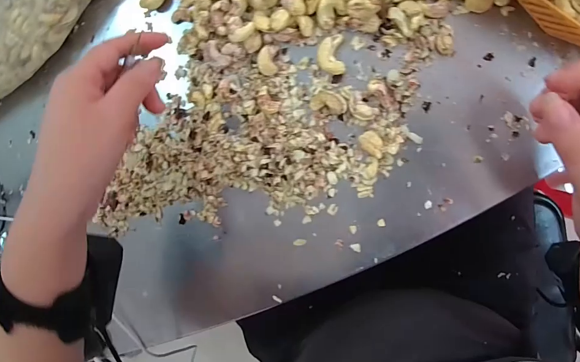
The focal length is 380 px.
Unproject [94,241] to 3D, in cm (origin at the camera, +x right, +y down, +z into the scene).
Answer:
(-14.5, 4.7, 25.0)

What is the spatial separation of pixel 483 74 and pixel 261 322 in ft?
1.183

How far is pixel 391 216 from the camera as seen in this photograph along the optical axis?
262 millimetres

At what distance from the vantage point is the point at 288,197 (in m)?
0.278

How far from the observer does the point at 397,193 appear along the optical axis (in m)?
0.259

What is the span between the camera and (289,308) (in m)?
0.405

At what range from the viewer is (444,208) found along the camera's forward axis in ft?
0.822

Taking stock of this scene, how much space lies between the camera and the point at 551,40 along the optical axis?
0.693 ft

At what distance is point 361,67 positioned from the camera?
0.830 feet

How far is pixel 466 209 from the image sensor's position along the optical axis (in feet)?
0.811

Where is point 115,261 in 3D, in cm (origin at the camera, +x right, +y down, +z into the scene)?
(-13.6, 6.4, 26.5)

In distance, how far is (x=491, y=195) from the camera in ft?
0.789

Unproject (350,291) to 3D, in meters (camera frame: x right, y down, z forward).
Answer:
(0.060, 0.117, 0.384)
